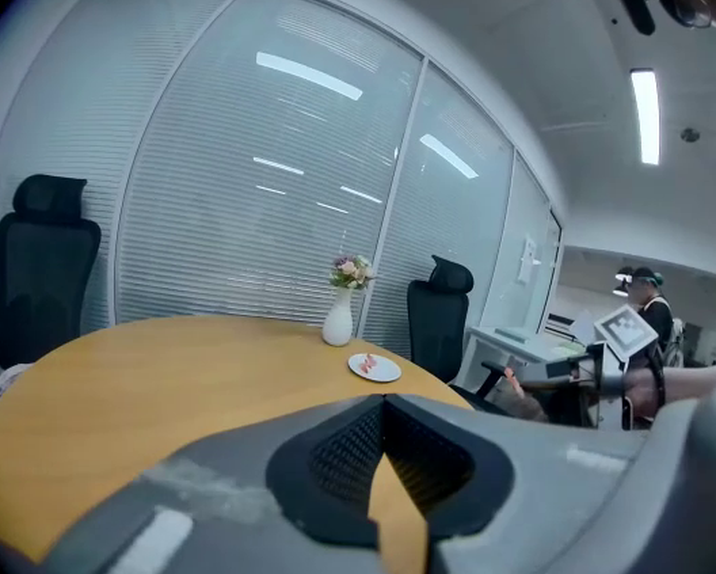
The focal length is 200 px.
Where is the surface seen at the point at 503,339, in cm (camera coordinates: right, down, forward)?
(101.0, 37.2, 120.1)

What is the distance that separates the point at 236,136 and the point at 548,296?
3746 millimetres

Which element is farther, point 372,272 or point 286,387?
point 372,272

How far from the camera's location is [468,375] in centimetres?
146.9

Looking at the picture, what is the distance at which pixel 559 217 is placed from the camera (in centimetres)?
203.0

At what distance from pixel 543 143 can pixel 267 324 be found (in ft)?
10.508

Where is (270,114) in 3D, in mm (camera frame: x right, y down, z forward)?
(-359, -682, 647)

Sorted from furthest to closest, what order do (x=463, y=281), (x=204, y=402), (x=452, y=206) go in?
(x=452, y=206) > (x=463, y=281) > (x=204, y=402)

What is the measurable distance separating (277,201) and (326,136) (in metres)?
0.352

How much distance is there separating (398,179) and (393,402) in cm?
101.3

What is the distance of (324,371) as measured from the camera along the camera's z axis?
0.504 metres

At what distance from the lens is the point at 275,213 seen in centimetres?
75.1

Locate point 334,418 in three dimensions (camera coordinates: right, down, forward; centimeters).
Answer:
(-1.1, 5.6, 7.9)

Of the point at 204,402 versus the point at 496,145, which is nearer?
the point at 204,402

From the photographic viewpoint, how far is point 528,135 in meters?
1.403

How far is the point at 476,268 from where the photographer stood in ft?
4.266

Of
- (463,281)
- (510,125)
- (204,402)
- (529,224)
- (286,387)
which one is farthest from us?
(529,224)

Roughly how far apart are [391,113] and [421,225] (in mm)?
606

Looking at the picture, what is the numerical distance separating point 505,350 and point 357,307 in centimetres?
106.0

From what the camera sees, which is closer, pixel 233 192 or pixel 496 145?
pixel 233 192

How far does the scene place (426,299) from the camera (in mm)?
915

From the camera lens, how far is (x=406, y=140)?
878 mm

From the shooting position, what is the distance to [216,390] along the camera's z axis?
1.086ft
